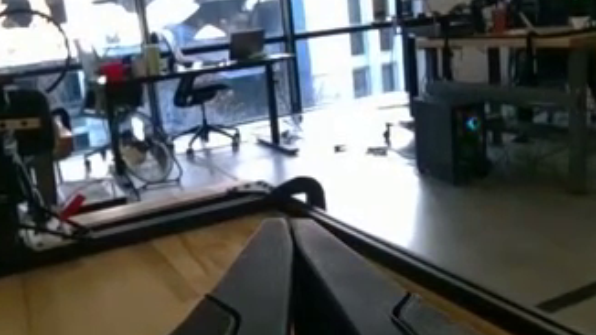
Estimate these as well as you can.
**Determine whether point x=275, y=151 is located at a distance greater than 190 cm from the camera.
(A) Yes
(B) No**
(A)

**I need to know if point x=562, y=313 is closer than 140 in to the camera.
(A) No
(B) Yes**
(B)

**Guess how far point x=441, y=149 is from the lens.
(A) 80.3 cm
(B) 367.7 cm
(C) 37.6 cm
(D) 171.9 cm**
(B)

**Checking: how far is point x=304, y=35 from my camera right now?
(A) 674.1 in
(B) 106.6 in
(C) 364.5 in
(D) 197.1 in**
(D)

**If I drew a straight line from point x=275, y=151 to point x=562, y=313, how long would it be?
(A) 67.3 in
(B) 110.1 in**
(B)

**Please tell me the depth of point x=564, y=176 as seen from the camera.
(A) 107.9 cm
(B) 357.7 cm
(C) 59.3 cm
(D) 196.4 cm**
(B)

